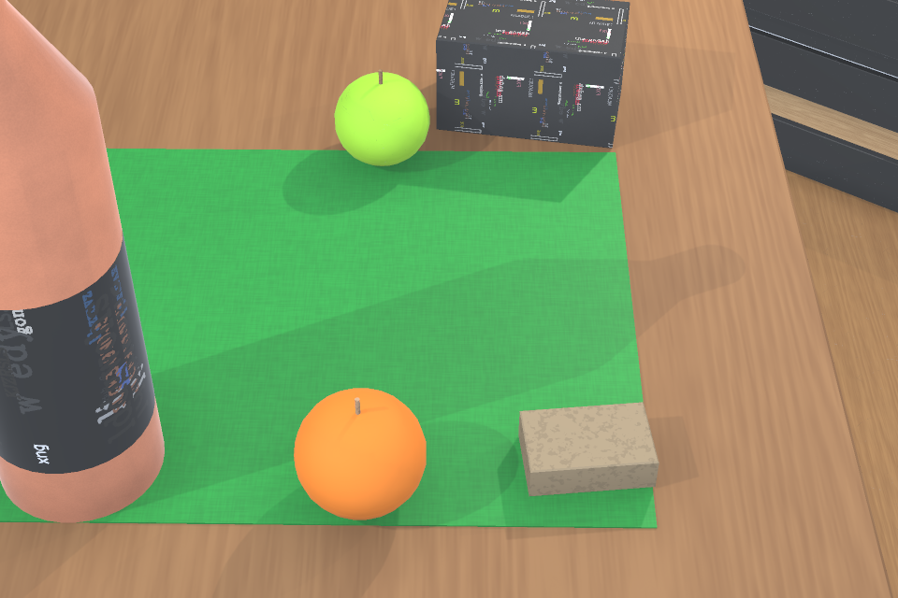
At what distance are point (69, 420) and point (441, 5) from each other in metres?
0.525

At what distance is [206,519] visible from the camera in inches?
31.00

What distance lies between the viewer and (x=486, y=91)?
3.274 ft

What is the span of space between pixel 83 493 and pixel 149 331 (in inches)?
5.57

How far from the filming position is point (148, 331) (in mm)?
887

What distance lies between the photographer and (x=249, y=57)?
1089 millimetres

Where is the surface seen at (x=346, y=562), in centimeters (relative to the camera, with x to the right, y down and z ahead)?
(-5.2, 13.4, 76.9)

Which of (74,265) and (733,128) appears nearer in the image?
(74,265)

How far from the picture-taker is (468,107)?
3.314ft

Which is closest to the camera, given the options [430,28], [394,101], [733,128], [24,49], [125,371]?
[24,49]

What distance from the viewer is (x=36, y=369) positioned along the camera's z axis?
70.5 cm

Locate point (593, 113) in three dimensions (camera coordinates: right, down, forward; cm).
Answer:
(9.5, -12.3, 99.6)

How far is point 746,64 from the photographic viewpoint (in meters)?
1.084

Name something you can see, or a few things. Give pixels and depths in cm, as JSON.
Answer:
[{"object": "box", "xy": [587, 448], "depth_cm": 79.5}]

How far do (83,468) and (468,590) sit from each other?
0.203 metres

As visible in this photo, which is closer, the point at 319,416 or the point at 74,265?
the point at 74,265

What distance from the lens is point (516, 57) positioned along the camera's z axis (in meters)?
0.975

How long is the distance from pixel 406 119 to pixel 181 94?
18.8 centimetres
